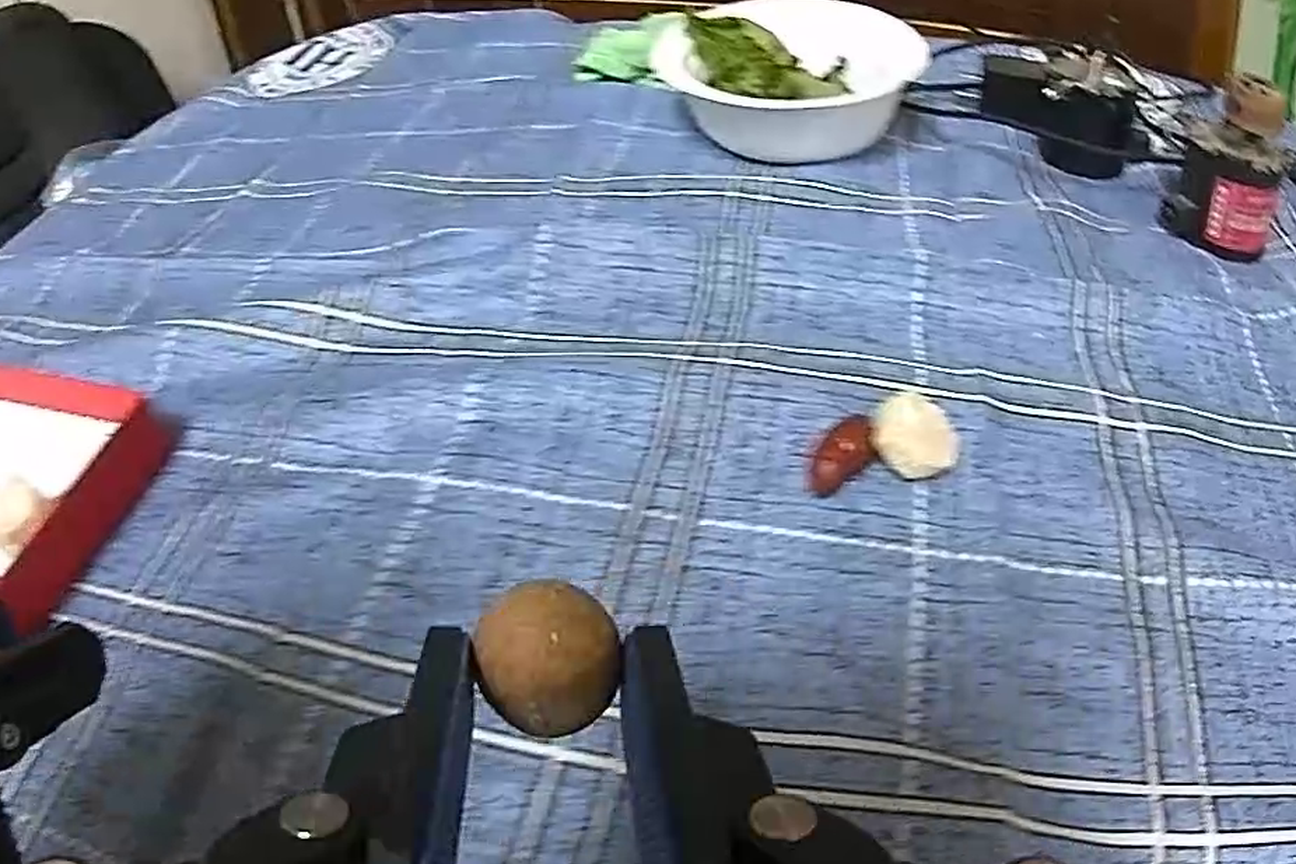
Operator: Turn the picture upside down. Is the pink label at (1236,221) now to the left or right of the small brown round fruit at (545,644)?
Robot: left
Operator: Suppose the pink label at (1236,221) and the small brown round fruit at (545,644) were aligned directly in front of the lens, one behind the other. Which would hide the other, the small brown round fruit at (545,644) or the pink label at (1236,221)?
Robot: the small brown round fruit
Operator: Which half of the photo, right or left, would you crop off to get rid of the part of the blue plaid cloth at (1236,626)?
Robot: right
